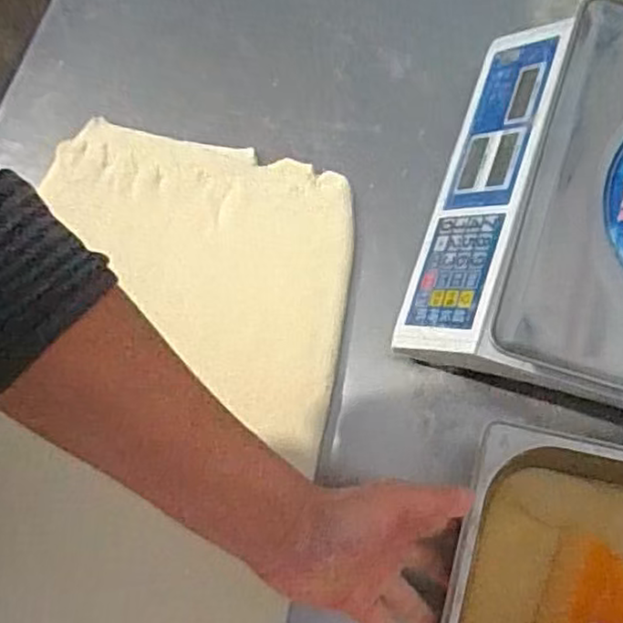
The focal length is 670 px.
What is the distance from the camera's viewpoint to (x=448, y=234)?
603 mm

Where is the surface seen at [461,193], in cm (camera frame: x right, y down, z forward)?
(14.1, -10.8, 61.2)

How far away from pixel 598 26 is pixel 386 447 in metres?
0.412

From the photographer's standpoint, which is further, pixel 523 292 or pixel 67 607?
pixel 67 607

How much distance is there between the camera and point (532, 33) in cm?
62.8

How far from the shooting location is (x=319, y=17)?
2.531 ft

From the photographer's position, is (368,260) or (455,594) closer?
(455,594)

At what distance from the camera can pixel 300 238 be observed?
65.3 centimetres

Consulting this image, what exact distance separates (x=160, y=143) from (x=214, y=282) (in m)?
0.166

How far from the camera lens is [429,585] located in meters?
0.488

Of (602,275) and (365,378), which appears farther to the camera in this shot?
(365,378)

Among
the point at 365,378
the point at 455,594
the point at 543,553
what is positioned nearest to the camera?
the point at 455,594

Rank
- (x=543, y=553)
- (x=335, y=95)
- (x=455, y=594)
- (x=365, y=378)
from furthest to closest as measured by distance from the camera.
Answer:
(x=335, y=95) → (x=365, y=378) → (x=543, y=553) → (x=455, y=594)

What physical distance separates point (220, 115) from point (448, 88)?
0.233 metres

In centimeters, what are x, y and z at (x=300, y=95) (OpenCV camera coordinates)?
(-0.4, -22.3, 72.8)

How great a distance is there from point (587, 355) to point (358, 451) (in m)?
0.222

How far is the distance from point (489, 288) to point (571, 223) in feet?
0.281

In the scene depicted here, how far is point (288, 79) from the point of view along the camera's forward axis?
0.740m

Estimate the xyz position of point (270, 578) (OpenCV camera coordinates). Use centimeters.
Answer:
(-2.2, 16.9, 43.4)

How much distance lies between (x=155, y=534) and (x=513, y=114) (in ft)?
1.867

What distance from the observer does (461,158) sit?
0.640 meters

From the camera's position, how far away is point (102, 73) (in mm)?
771

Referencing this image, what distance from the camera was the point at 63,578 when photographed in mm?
734
